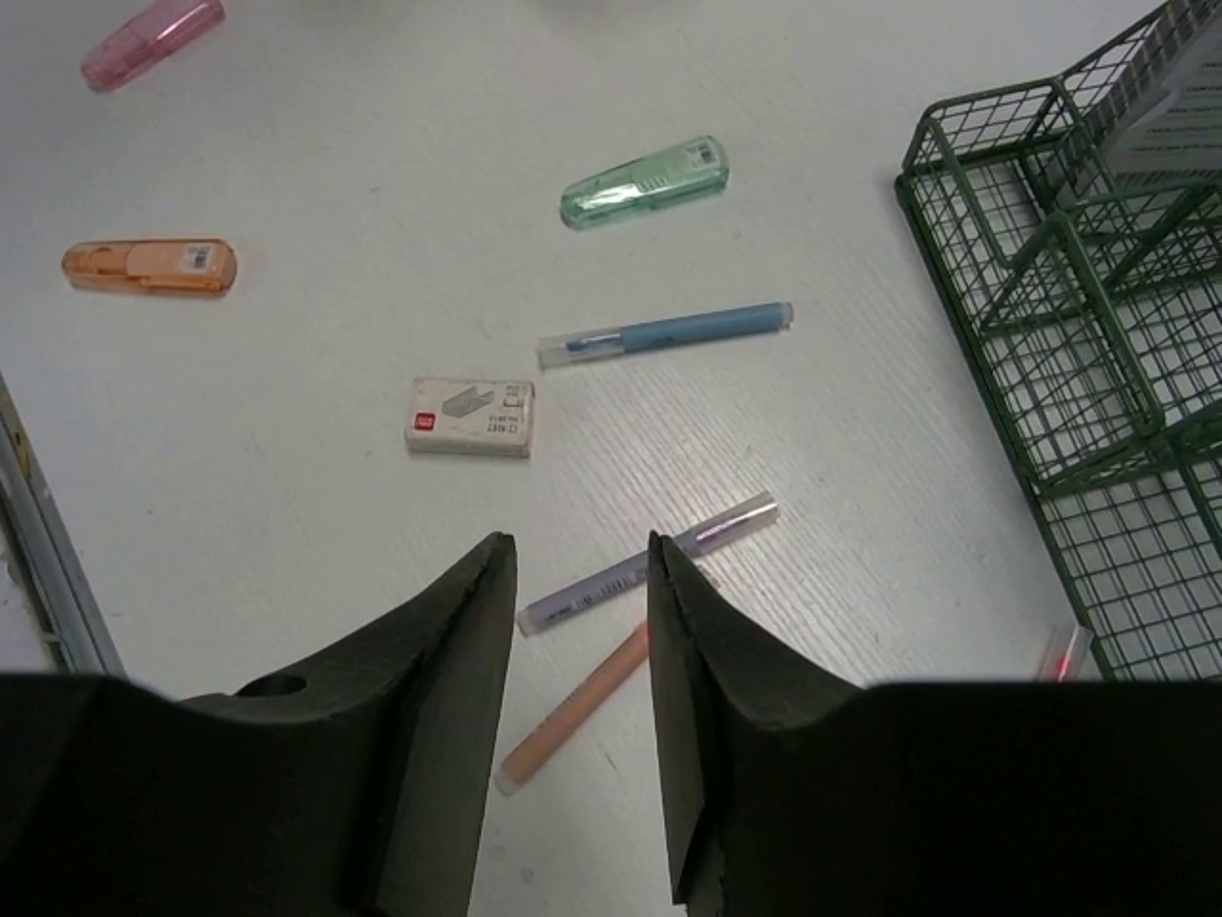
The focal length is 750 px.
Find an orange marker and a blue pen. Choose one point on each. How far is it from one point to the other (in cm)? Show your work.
Orange marker: pixel (524, 763), depth ≈ 29.3 cm
Blue pen: pixel (652, 335), depth ≈ 34.7 cm
Offset in the image plane ≈ 18.5 cm
Depth offset = 34.7 − 29.3 = 5.4 cm
Distance = √(offset in the image plane² + depth offset²) = √(18.5² + 5.4²) = 19.3 cm
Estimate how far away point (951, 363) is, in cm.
34.5
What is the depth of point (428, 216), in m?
0.380
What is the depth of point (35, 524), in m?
0.339
